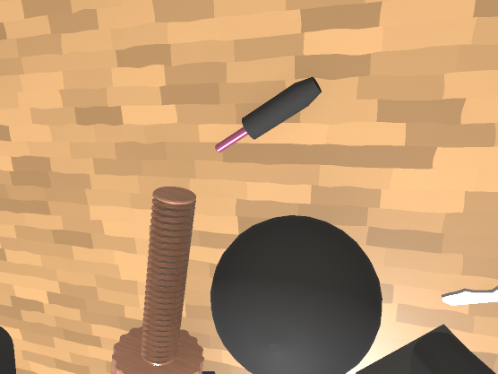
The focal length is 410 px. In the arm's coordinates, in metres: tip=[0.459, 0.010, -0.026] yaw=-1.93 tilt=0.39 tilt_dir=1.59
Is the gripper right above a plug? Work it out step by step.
Plug: at (274, 111)
Where the gripper would land: (251, 292)
Offset right in the image ≈ -0.008 m (measured parallel to the ground, though from here the point appears right of the landing spot)
Offset up in the image ≈ 0.055 m
Image right, in the arm's axes = (cos(yaw), sin(yaw)) = (cos(-1.93), sin(-1.93)) = (-0.352, -0.936)
Image up, in the arm's axes = (-sin(yaw), cos(yaw)) = (0.936, -0.352)
Move = offset right × image right + offset up × image up = -0.008 × (-0.352, -0.936) + 0.055 × (0.936, -0.352) = (0.054, -0.012) m
Goal = tip + move = (0.459, 0.010) + (0.054, -0.012) = (0.513, -0.002) m
Length of the move = √(0.054² + (-0.012)²) = 0.055 m
Lined up (within 0.02 m)? 0.055 ≥ 0.02, so no
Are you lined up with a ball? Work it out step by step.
Ball: at (296, 301)
Where the gripper would land: (251, 292)
Offset right in the image ≈ 0.015 m
Offset up in the image ≈ 0.001 m
Image right, in the arm's axes = (cos(yaw), sin(yaw)) = (cos(-1.93), sin(-1.93)) = (-0.352, -0.936)
Image up, in the arm's axes = (-sin(yaw), cos(yaw)) = (0.936, -0.352)
Move = offset right × image right + offset up × image up = 0.015 × (-0.352, -0.936) + 0.001 × (0.936, -0.352) = (-0.004, -0.014) m
Goal = tip + move = (0.459, 0.010) + (-0.004, -0.014) = (0.455, -0.004) m
Length of the move = √((-0.004)² + (-0.014)²) = 0.015 m
Lined up (within 0.02 m)? 0.015 < 0.02, so yes
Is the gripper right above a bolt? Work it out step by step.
Bolt: at (158, 359)
Where the gripper would land: (251, 292)
Offset right in the image ≈ -0.054 m
Offset up in the image ≈ -0.067 m
Image right, in the arm's axes = (cos(yaw), sin(yaw)) = (cos(-1.93), sin(-1.93)) = (-0.352, -0.936)
Image up, in the arm's axes = (-sin(yaw), cos(yaw)) = (0.936, -0.352)
Move = offset right × image right + offset up × image up = -0.054 × (-0.352, -0.936) + (-0.067) × (0.936, -0.352) = (-0.044, 0.074) m
Goal = tip + move = (0.459, 0.010) + (-0.044, 0.074) = (0.415, 0.084) m
Length of the move = √((-0.044)² + 0.074²) = 0.086 m
Lined up (within 0.02 m)? 0.086 ≥ 0.02, so no
